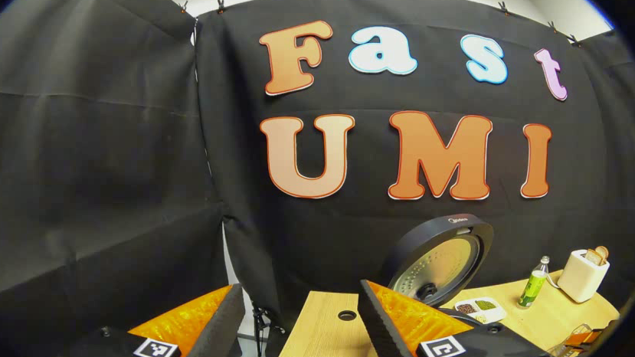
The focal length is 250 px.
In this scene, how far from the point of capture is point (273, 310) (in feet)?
3.60

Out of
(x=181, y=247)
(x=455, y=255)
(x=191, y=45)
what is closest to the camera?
(x=455, y=255)

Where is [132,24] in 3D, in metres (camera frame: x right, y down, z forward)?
(-0.586, -0.587, 0.465)

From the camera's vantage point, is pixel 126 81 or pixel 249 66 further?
pixel 249 66

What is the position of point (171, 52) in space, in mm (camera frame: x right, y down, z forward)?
(-560, -573, 718)

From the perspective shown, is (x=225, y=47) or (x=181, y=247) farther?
(x=225, y=47)

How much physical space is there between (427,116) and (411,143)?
121 mm

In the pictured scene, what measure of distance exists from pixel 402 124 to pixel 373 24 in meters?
0.46

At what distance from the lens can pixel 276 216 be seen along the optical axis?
99.0 cm

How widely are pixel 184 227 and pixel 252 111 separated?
56.2 cm

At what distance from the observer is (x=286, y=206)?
0.95 meters

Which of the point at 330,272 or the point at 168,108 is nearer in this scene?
the point at 168,108

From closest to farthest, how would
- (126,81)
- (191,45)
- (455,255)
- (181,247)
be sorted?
(455,255) → (126,81) → (181,247) → (191,45)

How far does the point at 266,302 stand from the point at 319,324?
1.814 ft

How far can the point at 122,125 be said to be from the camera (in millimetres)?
494

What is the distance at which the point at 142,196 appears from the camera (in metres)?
0.55

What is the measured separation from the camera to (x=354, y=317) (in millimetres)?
671

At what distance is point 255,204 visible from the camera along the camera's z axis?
1.02 m

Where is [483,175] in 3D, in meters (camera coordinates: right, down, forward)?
(0.583, -0.015, 0.712)

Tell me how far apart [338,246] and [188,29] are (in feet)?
4.15

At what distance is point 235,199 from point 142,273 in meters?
0.55

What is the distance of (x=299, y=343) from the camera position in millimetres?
530

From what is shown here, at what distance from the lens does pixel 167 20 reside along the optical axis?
0.65 meters
